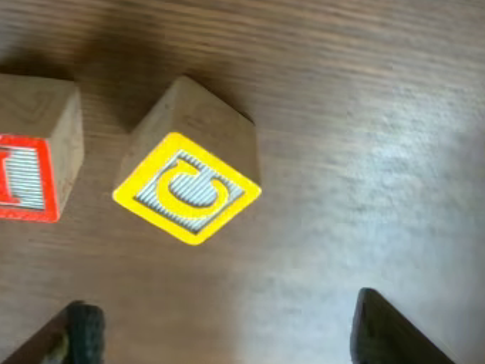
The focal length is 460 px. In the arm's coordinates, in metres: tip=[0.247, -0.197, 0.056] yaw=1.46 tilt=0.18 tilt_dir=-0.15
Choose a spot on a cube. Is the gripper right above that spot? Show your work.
Cube: at (189, 172)
Spot straight below the gripper: (209, 205)
Error right in the picture ≈ -0.005 m
Error up in the picture ≈ 0.010 m
Picture right, in the arm's axes = (cos(yaw), sin(yaw)) = (cos(1.46), sin(1.46)) = (0.111, 0.994)
Picture up, in the arm's axes = (-sin(yaw), cos(yaw)) = (-0.994, 0.111)
Move = error right · picture right + error up · picture up = -0.005 · (0.111, 0.994) + 0.010 · (-0.994, 0.111) = (-0.010, -0.004) m
Goal = tip + move = (0.247, -0.197) + (-0.010, -0.004) = (0.237, -0.201) m
Length of the move = √((-0.010)² + (-0.004)²) = 0.011 m
Lined up (within 0.02 m)? 0.011 < 0.02, so yes
